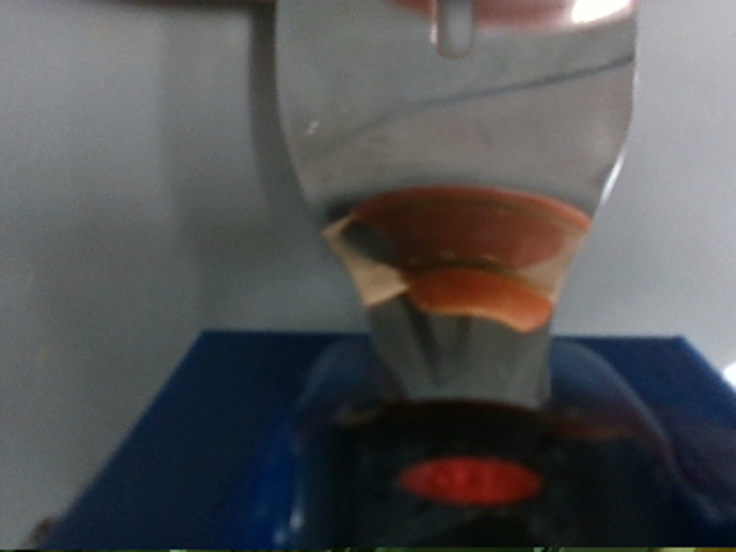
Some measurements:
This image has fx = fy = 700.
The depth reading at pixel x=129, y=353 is thirty-two centimetres.
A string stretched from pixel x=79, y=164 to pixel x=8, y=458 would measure thirteen centimetres.
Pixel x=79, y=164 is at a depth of thirty-two centimetres.
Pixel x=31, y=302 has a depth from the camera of thirty-two centimetres.
